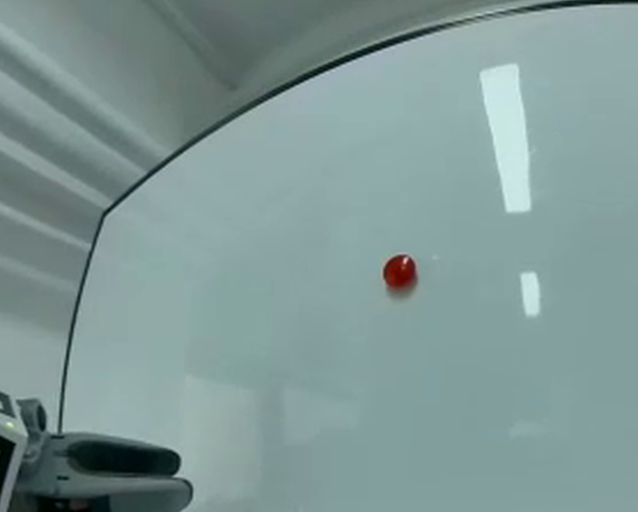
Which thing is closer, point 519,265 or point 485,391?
point 485,391

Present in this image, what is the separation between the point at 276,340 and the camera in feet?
1.17

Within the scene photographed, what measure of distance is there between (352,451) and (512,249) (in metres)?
0.21

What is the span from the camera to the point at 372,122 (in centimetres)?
44.4

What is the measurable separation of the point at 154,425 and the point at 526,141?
1.747ft

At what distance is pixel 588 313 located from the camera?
0.643ft

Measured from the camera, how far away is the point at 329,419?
0.28m

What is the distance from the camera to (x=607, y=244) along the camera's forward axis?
0.21 m

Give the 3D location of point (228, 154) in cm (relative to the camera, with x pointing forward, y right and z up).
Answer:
(61.8, -14.7, 16.1)

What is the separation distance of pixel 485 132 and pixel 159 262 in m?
0.50

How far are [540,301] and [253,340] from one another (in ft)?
0.93

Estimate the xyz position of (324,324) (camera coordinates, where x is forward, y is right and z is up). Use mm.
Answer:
(329, 4, -62)

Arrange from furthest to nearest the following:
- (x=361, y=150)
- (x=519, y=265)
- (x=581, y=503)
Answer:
(x=361, y=150) → (x=519, y=265) → (x=581, y=503)

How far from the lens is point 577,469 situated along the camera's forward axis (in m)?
0.15

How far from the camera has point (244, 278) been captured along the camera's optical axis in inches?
17.04

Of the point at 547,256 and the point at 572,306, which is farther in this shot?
the point at 547,256

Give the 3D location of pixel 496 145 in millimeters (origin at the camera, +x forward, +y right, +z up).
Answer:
(323, 160, 117)

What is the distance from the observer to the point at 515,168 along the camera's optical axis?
29.7 centimetres

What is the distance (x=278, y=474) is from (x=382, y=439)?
11.1 cm

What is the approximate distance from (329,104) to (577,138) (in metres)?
0.34

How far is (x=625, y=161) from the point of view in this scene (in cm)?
23.9

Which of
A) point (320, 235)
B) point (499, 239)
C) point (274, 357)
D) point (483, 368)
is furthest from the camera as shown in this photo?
point (320, 235)

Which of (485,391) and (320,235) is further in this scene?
(320,235)
